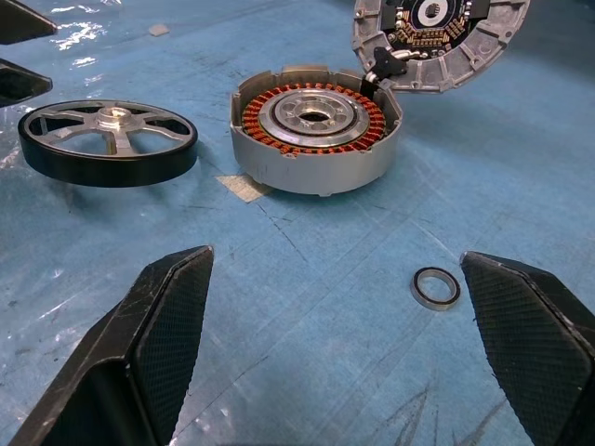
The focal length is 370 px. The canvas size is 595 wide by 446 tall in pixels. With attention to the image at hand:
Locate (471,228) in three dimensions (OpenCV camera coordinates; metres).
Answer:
(0.089, 0.002, 0.183)

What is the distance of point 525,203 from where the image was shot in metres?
0.195

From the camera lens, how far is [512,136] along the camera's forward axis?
23.9cm

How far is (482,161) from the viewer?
0.721 feet

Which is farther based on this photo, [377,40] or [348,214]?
[377,40]

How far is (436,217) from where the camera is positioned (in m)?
0.187

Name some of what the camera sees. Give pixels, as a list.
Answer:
- small ring (436,287)

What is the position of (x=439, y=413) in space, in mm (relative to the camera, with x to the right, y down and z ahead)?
(49, 64, 123)

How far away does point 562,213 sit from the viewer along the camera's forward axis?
0.626 feet

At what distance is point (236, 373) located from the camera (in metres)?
0.130

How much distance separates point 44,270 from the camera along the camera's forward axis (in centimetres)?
15.8

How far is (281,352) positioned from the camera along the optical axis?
0.448ft

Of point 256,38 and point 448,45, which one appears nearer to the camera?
point 448,45

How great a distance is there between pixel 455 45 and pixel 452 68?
1.4 centimetres

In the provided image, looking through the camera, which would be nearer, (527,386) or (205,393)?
(527,386)

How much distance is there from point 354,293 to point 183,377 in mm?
92

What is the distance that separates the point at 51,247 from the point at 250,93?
130mm

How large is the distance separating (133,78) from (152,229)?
0.557ft
